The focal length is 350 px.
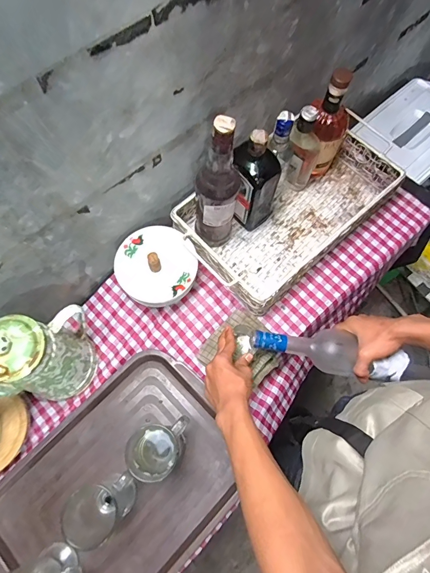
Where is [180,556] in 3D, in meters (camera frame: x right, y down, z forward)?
(-0.056, 0.440, 0.569)

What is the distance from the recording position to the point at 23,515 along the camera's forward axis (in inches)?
23.15

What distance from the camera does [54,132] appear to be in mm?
412

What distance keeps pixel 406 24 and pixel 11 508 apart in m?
1.35

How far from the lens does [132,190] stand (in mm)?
593

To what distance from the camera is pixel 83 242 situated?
1.985 ft

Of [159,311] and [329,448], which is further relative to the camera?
[159,311]

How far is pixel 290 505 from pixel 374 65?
102.1 centimetres

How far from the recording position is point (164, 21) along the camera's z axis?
40.5 centimetres

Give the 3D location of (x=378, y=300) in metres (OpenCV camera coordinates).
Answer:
(0.684, 0.059, 1.459)

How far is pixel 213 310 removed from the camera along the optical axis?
0.68 meters

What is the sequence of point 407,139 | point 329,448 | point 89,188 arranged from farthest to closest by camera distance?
point 407,139, point 89,188, point 329,448

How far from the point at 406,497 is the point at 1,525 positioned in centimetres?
62.8

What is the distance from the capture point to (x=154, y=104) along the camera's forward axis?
0.49 metres

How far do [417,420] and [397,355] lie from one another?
0.20 metres

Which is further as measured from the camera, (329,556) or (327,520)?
(327,520)

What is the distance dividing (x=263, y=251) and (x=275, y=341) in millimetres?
216

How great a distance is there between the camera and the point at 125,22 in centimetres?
37.3

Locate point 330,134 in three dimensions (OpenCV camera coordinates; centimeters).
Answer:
(22.0, -29.1, 66.7)

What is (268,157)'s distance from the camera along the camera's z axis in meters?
0.59

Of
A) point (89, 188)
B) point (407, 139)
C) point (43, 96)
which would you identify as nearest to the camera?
point (43, 96)

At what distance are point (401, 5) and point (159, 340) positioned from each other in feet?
3.03
